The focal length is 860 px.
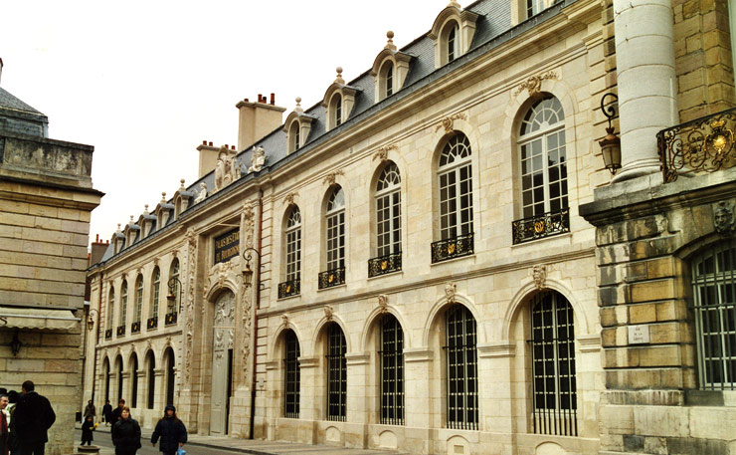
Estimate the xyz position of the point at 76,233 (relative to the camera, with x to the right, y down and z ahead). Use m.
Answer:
(-5.28, 0.11, 15.48)

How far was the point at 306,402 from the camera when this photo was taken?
21109 mm

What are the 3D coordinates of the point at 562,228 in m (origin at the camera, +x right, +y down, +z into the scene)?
(3.32, 0.02, 14.59)

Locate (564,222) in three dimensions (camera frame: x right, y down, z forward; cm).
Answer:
(334, -8, 1455)

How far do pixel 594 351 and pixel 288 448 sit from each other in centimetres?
853

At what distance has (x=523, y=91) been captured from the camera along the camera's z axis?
15.8 metres

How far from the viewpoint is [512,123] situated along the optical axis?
52.3ft

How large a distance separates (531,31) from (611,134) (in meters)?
5.16

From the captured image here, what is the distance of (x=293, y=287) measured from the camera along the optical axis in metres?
22.5

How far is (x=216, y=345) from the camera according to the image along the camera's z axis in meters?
27.5

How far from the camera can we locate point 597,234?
33.9ft

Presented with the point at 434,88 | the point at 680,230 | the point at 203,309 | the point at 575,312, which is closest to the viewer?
the point at 680,230

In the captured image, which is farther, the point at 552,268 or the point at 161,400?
the point at 161,400

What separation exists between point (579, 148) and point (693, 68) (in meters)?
4.20

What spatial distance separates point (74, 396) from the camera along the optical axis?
49.3 ft

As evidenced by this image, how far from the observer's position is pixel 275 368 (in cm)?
2288

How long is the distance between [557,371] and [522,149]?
4177mm

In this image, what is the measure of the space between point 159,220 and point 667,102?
27.1m

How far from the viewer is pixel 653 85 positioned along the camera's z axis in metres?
10.1

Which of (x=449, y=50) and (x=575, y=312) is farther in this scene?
(x=449, y=50)

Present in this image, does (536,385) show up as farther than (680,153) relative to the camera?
Yes

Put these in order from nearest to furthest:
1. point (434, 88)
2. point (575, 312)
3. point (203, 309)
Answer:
point (575, 312)
point (434, 88)
point (203, 309)

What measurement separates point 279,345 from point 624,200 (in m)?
14.6
